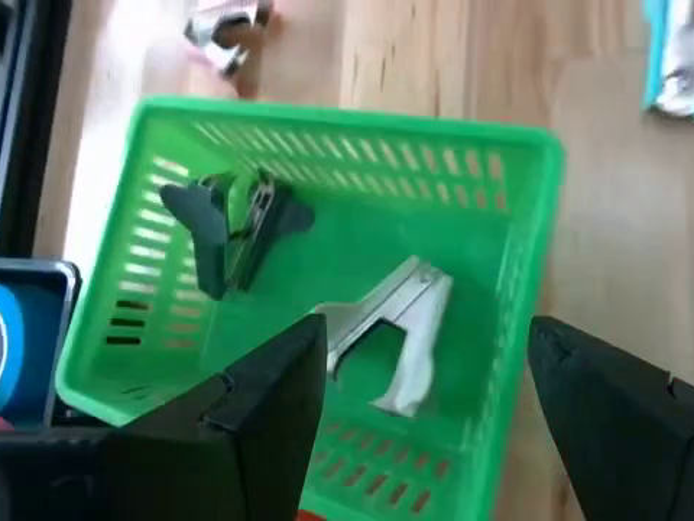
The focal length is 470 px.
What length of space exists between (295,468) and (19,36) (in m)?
0.329

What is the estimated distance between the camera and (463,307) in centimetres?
17.5

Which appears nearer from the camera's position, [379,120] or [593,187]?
[379,120]

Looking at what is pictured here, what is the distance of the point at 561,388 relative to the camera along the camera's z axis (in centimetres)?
8.7

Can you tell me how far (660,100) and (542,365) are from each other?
0.120 metres

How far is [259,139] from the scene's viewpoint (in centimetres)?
17.6

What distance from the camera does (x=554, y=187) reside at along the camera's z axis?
0.118 metres

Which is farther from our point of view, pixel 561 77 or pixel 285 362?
pixel 561 77

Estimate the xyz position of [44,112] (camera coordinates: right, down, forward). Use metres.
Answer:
(-0.178, -0.088, 0.292)

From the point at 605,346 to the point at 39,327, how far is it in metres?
0.207

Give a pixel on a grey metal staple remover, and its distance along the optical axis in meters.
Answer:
[392, 326], 0.173 meters

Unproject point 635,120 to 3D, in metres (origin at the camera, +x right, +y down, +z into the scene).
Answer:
(0.109, -0.053, 0.168)

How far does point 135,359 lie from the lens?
19.0 cm

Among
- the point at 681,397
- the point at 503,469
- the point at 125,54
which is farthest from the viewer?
the point at 125,54

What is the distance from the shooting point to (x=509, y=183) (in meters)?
0.148

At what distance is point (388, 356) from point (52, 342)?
135 mm

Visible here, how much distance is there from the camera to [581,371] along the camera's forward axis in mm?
79

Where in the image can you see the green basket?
(515, 217)

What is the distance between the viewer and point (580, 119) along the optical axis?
176 millimetres
